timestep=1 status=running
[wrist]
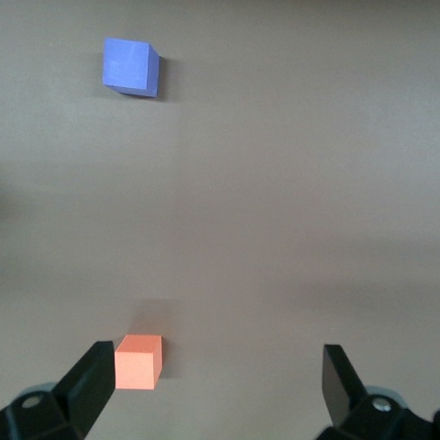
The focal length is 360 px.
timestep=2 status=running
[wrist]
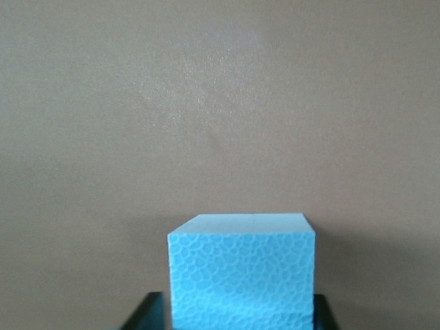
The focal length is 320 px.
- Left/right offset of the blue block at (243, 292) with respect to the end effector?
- The lateral move that lines the hand up with the blue block at (243, 292) is 3 millimeters to the right.
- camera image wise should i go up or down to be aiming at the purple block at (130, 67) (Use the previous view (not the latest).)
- To point right at the purple block at (130, 67), the image-frame shift for the gripper is up.
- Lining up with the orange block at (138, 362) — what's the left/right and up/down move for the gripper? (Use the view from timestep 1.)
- For the TCP to aim directly at the orange block at (138, 362), the required in-plane correction is 151 millimeters to the left and 203 millimeters down.
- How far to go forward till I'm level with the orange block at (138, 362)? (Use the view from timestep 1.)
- Moving straight along its axis, the tool tip reaches the level of the orange block at (138, 362) after 365 millimeters.
